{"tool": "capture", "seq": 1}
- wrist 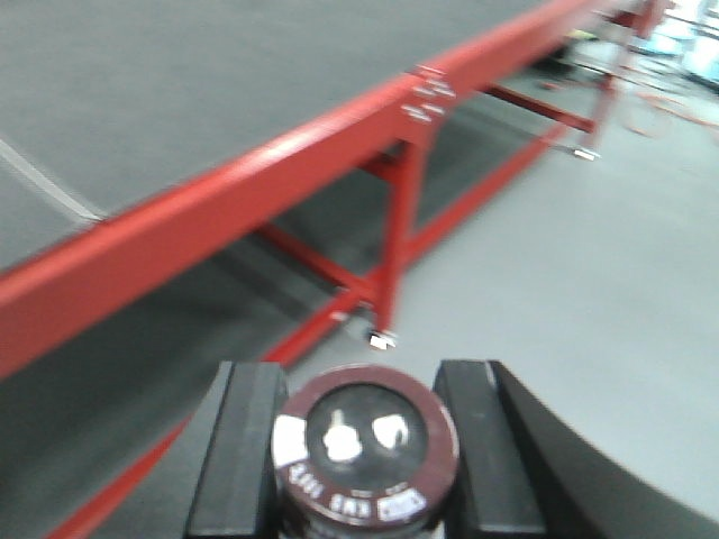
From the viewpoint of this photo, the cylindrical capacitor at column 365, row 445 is 3.6 inches away.
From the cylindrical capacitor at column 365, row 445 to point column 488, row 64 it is 44.7 inches.
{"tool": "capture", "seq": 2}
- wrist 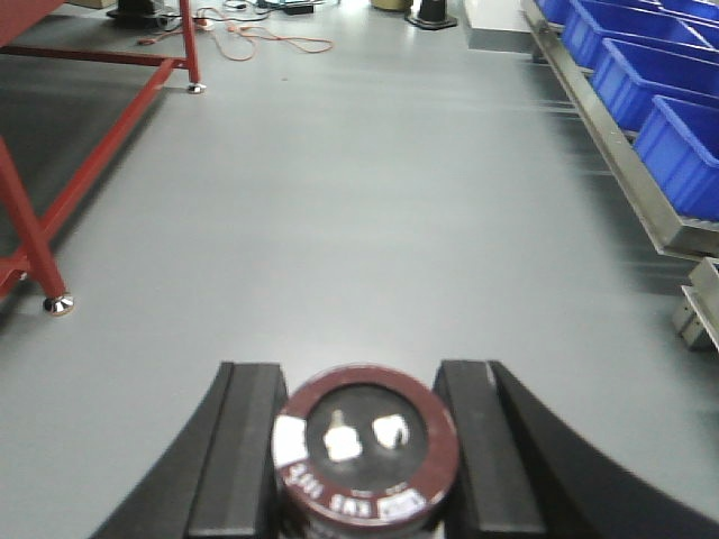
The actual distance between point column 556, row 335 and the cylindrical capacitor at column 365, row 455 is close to 61.4 inches.
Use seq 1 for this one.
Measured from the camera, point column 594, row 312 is 61.0 inches away.
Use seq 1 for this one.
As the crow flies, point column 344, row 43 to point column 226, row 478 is 42.8 inches.
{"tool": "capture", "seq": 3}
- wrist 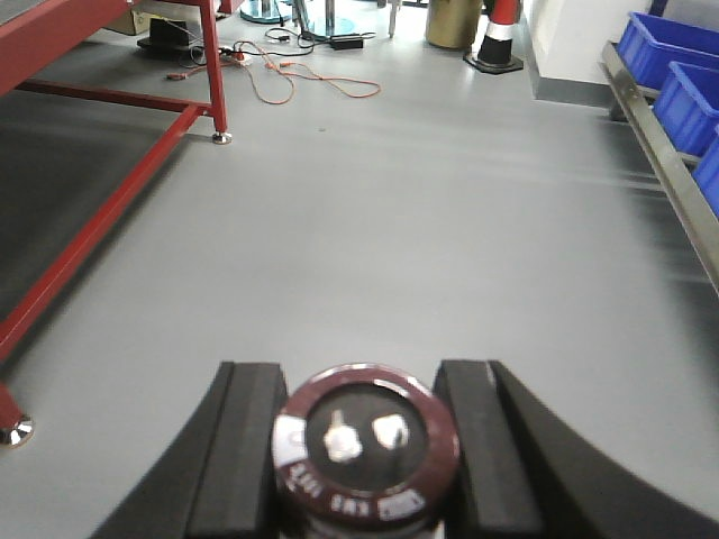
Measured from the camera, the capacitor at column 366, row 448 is 3.9 inches away.
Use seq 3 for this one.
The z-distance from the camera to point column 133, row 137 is 88.9 inches.
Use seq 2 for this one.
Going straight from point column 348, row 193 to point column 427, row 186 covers 12.1 inches.
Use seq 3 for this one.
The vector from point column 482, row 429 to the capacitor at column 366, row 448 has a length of 0.9 inches.
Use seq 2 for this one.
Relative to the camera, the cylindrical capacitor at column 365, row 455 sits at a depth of 3.8 inches.
